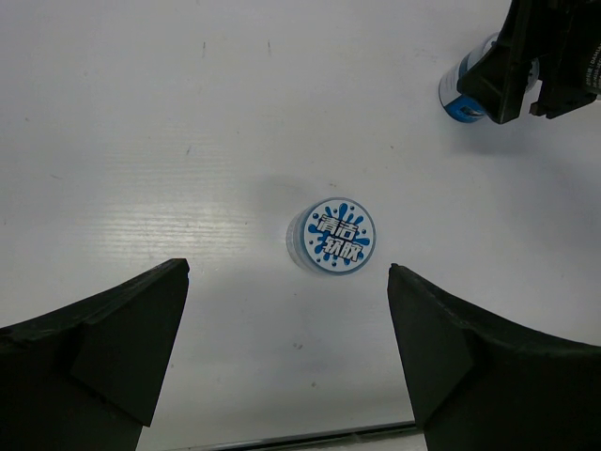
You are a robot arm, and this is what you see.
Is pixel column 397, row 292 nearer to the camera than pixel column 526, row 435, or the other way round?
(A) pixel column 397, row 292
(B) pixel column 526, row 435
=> (B)
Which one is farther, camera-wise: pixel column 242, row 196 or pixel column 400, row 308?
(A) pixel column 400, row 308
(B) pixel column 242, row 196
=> (B)
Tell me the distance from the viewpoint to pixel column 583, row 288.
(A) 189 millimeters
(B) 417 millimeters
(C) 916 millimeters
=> (B)
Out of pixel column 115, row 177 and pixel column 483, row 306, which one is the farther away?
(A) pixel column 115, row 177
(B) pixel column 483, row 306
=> (B)
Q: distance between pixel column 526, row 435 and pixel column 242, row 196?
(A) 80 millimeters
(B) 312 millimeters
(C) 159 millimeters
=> (B)
